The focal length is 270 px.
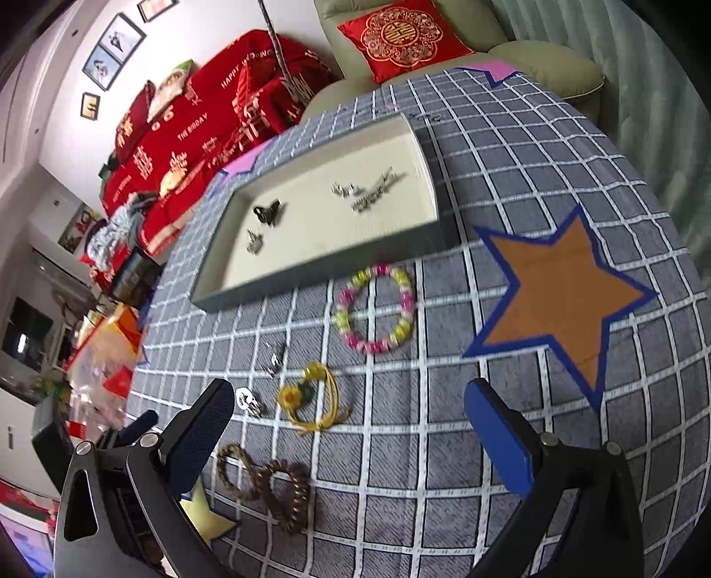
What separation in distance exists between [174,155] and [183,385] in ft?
6.457

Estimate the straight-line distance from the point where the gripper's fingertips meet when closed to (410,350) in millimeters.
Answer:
67

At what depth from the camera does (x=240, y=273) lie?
31.8cm

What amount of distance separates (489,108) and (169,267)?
63.3cm

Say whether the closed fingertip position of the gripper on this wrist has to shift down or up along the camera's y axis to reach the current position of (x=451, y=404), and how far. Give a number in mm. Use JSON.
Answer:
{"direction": "down", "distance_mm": 25}

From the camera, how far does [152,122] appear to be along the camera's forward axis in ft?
4.097

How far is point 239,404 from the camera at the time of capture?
23.0cm

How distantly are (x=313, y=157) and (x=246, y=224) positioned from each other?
0.453 ft

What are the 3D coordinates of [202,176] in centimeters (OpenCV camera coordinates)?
(-70.8, -62.3, 109.4)

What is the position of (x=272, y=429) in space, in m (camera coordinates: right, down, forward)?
(-0.062, 0.103, 0.202)

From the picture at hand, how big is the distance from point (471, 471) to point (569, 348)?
0.097 meters

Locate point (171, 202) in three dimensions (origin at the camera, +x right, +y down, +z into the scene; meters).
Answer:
(-1.028, -0.588, 1.271)

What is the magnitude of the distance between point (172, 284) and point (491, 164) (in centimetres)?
52.3

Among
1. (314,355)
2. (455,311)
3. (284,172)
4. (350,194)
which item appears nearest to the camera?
(455,311)

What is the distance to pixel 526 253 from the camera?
0.552ft

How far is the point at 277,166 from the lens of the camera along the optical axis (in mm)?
357

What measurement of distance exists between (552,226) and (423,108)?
28.7 cm

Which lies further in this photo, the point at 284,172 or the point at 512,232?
the point at 284,172

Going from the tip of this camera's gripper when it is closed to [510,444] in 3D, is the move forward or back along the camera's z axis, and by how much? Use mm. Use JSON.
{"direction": "back", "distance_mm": 65}

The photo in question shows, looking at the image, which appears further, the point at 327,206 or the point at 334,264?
the point at 327,206

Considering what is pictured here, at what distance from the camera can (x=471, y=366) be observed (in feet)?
0.514

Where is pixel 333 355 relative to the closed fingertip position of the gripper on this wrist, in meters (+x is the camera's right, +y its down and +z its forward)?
(-0.012, 0.003, 0.080)

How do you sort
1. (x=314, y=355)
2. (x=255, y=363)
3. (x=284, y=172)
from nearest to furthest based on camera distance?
(x=314, y=355) → (x=255, y=363) → (x=284, y=172)

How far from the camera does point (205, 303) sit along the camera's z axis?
290mm

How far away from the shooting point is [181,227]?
133.9cm

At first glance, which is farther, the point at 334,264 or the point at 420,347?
the point at 334,264

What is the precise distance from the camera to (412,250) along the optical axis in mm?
204
